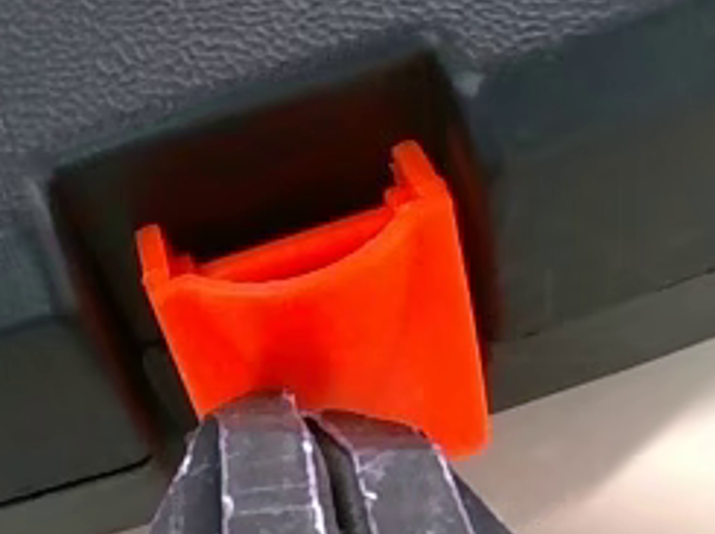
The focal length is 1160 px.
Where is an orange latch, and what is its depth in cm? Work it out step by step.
Pixel: (325, 293)
Edge pixels: (182, 379), (471, 285)
Size in pixels = √((471 − 182)² + (379 − 285)²) = 304 px
Real size ≈ 2.7 cm
Depth = focal length × real size / size in pixels = 1160 × 2.7 / 304 = 10.3 cm
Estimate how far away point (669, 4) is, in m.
0.095
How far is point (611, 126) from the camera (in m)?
0.098
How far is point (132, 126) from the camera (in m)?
0.097
